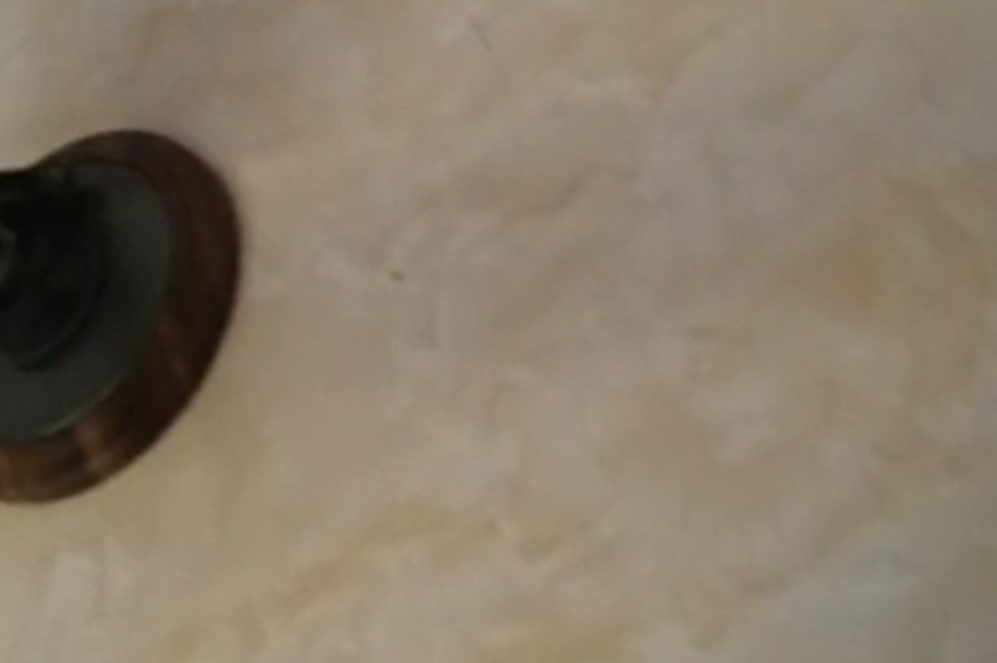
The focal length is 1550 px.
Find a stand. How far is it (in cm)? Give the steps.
Location: (65, 363)
Opposite edges: (12, 501), (144, 135)
Apparent span = sqrt((144 - 12)**2 + (501 - 135)**2) = 389 px
Physical span ~ 9.1 cm
Depth = focal length * physical span / apparent span = 1550 * 9.1 / 389 = 36.3 cm
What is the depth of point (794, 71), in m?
0.293
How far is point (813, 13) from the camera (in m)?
0.298
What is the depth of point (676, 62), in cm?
30.9
